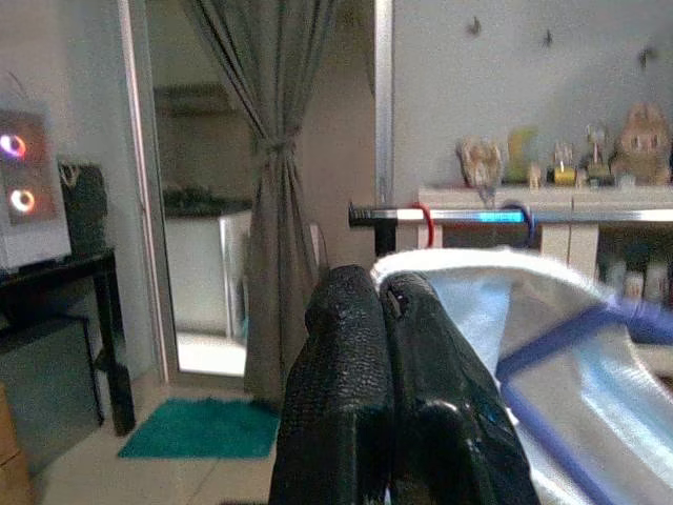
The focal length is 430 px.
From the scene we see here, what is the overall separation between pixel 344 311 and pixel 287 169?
1.338m

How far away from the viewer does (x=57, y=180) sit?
1.165 metres

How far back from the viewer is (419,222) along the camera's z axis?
52.8 centimetres

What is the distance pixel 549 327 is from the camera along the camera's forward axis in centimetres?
15.9

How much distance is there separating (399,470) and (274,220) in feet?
4.362

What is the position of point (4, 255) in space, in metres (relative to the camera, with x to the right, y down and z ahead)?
(-0.826, 0.005, 1.041)

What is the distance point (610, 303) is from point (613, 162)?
1261 millimetres

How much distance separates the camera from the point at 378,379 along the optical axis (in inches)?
2.39

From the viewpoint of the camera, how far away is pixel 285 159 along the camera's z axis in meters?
1.370

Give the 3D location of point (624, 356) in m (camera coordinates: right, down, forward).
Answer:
(0.108, 0.039, 0.161)

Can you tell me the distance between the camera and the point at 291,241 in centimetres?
135.4

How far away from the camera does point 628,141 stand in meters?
1.167

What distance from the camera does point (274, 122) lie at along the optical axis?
1.357m

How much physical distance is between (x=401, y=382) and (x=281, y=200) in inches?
53.19

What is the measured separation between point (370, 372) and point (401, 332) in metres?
0.012

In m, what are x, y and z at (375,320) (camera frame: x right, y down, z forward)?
(0.006, 0.011, 0.072)

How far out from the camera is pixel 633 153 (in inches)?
45.48
